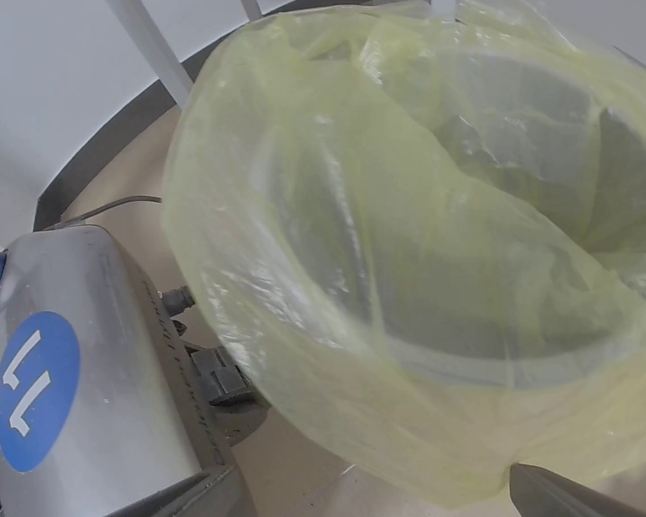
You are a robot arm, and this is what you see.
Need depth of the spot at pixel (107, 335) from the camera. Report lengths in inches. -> approx. 5.9 inches
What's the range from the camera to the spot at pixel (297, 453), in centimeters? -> approx. 29.2 centimeters
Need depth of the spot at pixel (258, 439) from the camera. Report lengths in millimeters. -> approx. 313 millimeters
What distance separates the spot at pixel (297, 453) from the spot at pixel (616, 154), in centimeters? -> approx. 39.1 centimeters
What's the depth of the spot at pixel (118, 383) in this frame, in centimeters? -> approx. 13.3 centimeters
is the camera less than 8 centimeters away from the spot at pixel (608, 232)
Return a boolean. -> false
